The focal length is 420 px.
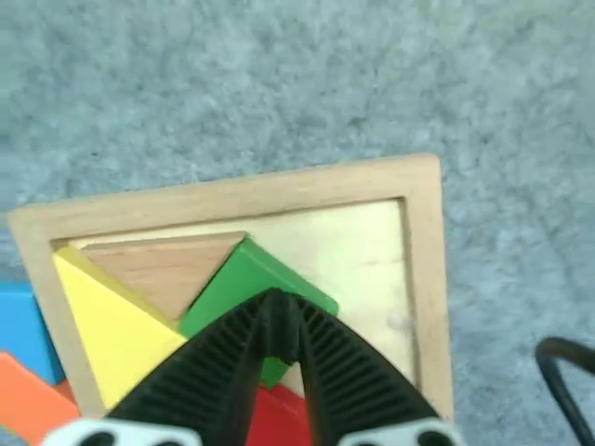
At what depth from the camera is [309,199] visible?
113mm

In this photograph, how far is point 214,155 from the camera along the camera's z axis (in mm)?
120

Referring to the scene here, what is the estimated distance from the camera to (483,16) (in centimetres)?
10.5

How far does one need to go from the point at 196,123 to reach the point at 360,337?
72mm

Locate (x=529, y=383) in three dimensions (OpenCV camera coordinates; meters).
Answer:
(0.072, 0.052, 0.138)

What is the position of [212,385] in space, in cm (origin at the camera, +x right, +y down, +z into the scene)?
(-2.0, 3.4, 8.8)

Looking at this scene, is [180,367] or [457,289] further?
[457,289]

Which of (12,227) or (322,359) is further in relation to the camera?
(12,227)

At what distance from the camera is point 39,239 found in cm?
12.0

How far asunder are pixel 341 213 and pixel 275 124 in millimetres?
31

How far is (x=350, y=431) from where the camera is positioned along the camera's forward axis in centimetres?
7.7

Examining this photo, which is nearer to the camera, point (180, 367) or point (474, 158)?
point (180, 367)

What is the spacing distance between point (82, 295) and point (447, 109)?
11.8 cm

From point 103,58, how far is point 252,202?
0.055m

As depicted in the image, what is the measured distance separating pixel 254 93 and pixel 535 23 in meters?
0.073

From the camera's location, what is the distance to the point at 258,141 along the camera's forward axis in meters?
0.118

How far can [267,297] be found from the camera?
0.115m

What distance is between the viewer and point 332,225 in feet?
0.397

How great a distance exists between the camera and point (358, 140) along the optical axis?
116 millimetres

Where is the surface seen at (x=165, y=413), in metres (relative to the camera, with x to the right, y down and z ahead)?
(-0.027, 0.036, 0.080)

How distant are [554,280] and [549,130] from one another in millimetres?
45
